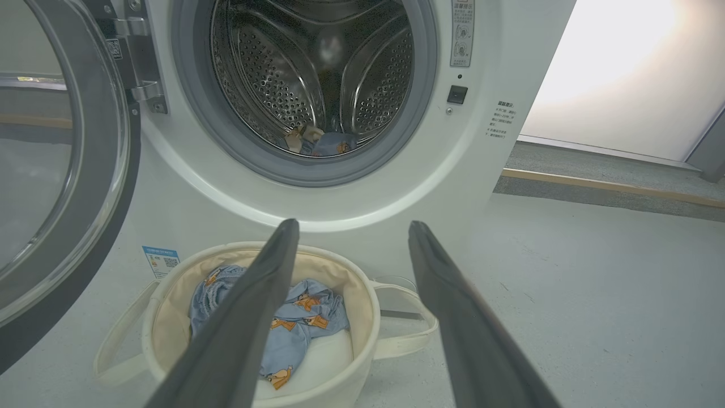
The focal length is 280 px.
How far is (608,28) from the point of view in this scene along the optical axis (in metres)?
1.105

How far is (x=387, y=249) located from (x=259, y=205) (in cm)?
23.3

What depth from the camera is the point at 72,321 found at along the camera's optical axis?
20.55 inches

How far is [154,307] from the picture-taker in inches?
13.92

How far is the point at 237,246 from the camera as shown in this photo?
0.467m

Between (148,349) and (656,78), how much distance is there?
1.940 metres

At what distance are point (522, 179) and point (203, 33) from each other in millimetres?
1236

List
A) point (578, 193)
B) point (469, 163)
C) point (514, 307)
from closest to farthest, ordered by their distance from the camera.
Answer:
point (469, 163)
point (514, 307)
point (578, 193)

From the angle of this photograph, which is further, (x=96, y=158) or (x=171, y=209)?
(x=171, y=209)

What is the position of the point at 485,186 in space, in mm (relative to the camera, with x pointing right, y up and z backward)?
(191, 17, -421)

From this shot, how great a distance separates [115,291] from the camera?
0.593 m

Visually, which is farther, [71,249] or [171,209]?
[171,209]

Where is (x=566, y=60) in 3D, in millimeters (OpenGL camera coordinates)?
(927, 614, -1203)

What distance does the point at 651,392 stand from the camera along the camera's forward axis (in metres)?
0.536

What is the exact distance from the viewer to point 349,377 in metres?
0.321

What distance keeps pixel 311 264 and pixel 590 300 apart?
0.781 metres

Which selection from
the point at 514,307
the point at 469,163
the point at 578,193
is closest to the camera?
the point at 469,163

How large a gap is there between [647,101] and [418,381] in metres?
1.643

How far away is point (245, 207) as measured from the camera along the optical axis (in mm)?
471

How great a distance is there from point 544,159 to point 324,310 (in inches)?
49.68

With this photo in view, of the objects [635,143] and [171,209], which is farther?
[635,143]

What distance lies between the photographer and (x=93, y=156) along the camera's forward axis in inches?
10.05

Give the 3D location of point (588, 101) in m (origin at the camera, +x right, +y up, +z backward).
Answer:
(1.094, 0.461, -1.284)
